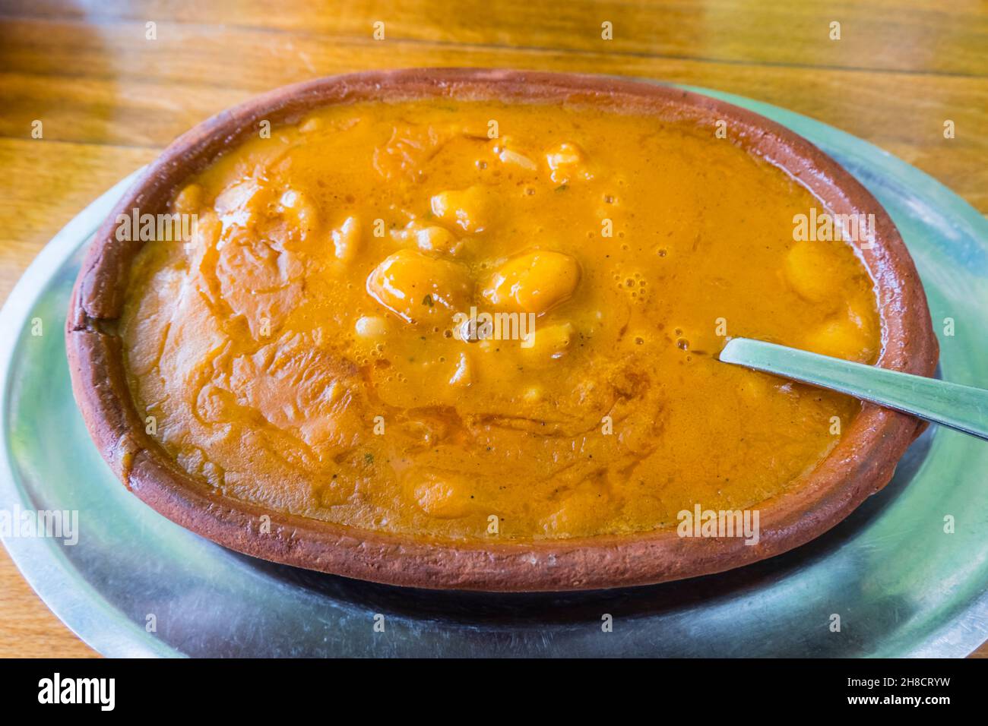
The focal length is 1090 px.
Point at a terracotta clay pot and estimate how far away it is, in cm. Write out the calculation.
Position in the image: (492, 561)
Endpoints: (71, 360), (931, 371)
Span in the image = √((931 − 71)² + (371 − 360)²) = 860 px
Actual span ≈ 19.8 cm
Depth = focal length × actual span ÷ span in the image = 1090 × 19.8 ÷ 860 = 25.1 cm
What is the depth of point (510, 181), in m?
0.296
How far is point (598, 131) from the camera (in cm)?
30.7
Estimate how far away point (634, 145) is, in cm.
30.4
